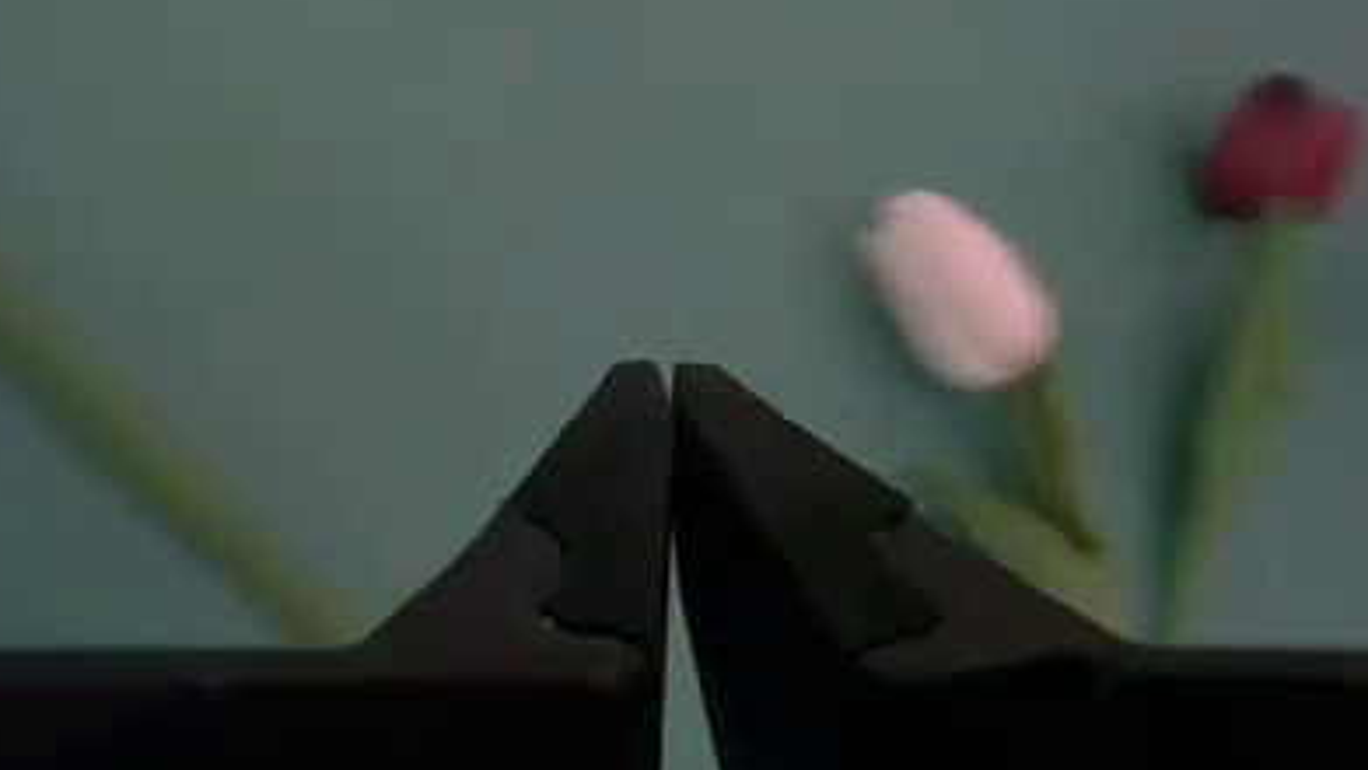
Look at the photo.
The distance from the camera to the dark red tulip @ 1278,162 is 12.5in.
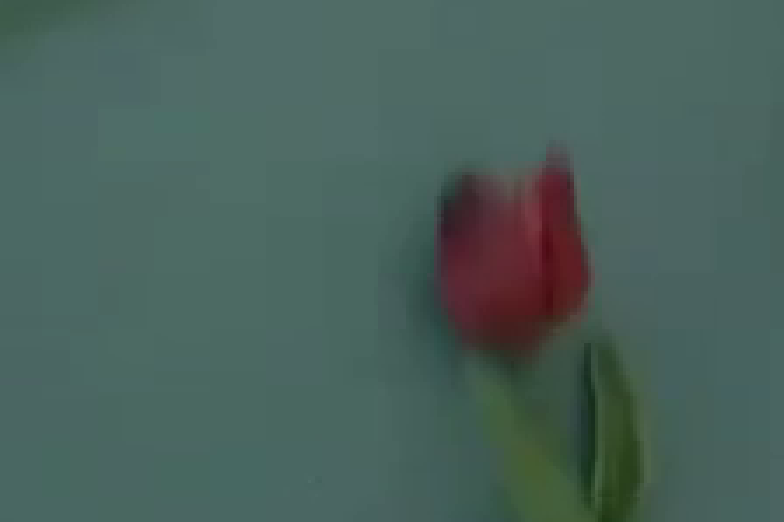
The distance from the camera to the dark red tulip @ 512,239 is 11.0in.
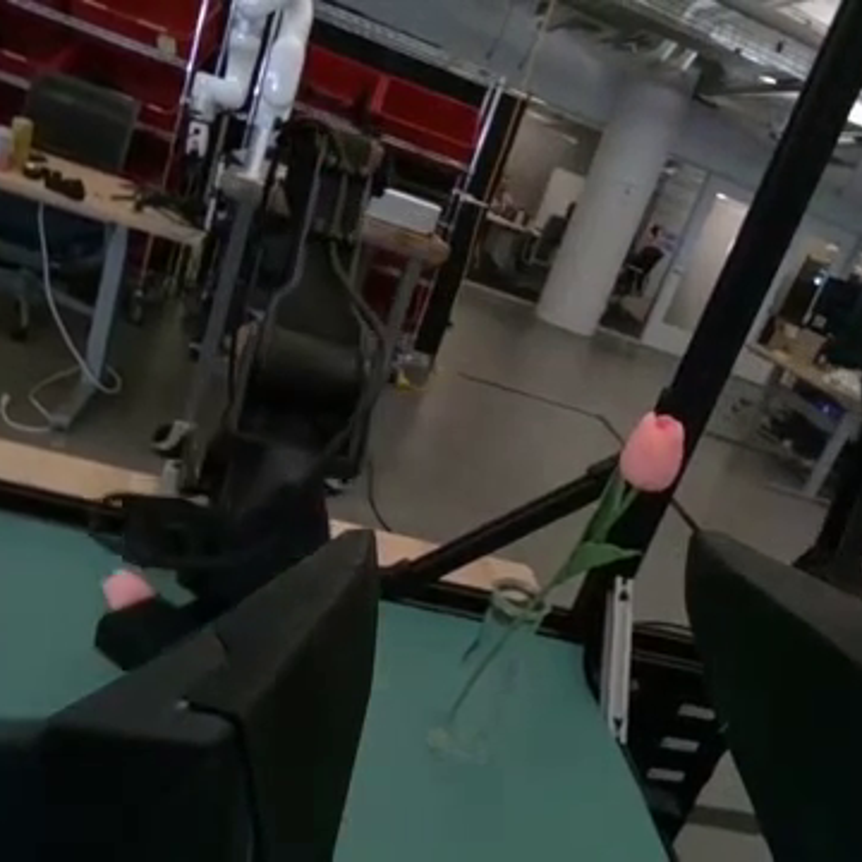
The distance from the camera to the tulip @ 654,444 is 17.8in.
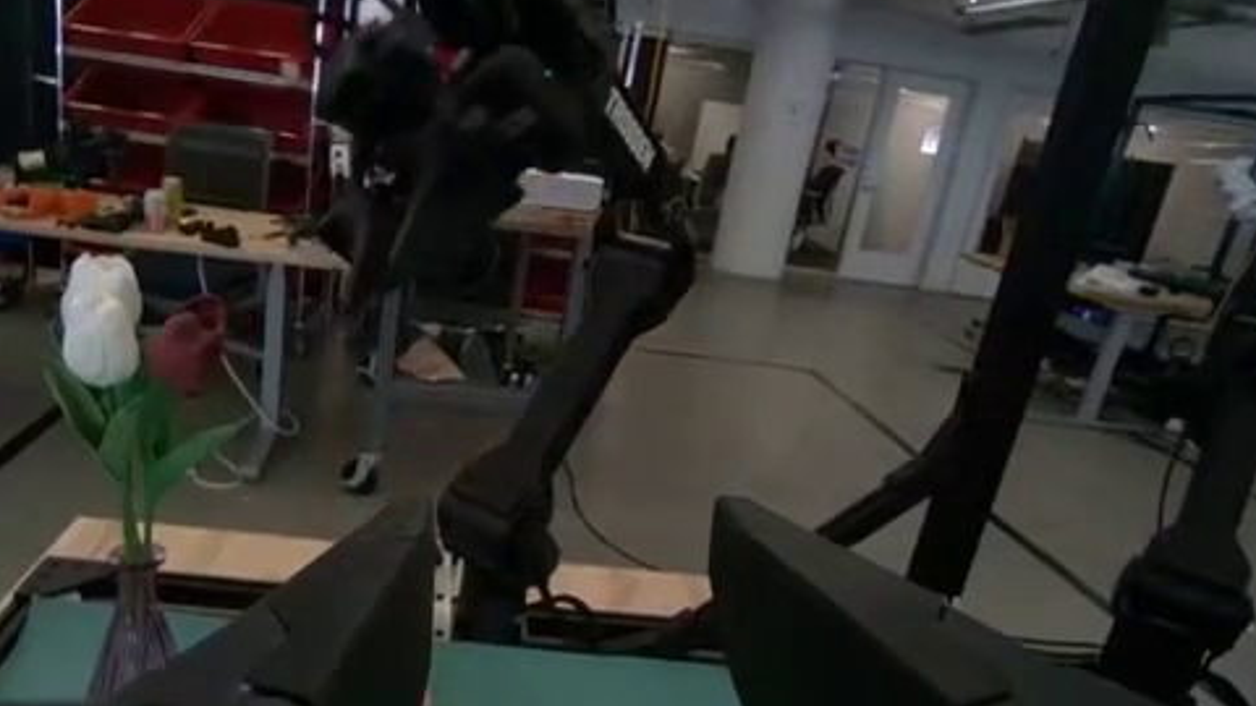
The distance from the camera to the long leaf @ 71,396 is 17.5in.
